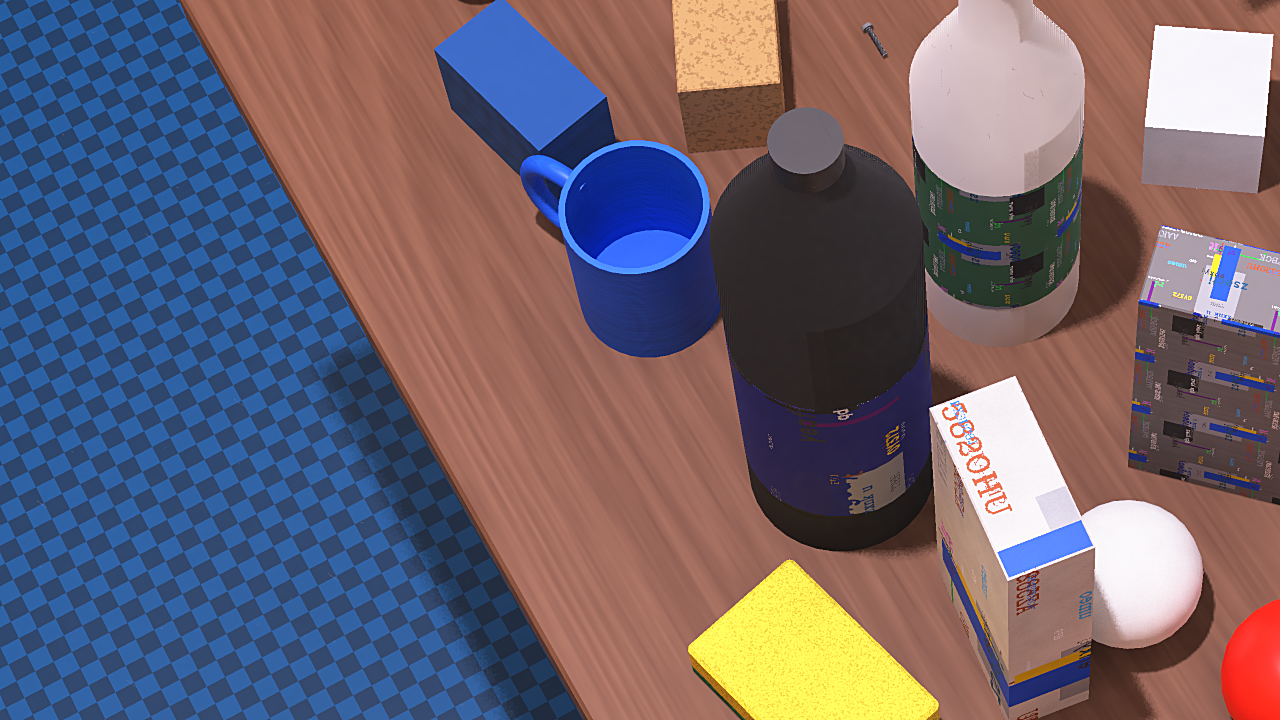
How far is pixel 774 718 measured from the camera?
1.569 meters

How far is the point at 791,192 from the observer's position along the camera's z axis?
54.35 inches

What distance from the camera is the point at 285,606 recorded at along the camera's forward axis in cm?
237.4

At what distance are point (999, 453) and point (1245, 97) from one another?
0.293m

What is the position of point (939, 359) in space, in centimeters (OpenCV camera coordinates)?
(14.3, 0.0, 166.8)

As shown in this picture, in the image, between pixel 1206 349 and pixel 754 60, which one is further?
pixel 754 60

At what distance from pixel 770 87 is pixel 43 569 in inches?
35.79

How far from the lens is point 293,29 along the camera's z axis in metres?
1.785

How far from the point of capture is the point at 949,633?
160.7 cm

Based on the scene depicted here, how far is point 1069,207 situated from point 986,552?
199 millimetres

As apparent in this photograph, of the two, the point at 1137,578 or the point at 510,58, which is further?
the point at 510,58

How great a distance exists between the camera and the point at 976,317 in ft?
5.394

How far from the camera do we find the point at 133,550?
7.885ft

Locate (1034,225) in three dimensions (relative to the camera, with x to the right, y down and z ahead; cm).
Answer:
(17.6, -6.0, 156.4)

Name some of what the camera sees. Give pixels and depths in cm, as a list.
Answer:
- bolt [873, 37]: 174.5 cm
- ball [1141, 573]: 154.2 cm

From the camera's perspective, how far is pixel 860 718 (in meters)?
1.565

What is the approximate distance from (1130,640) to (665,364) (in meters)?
0.270
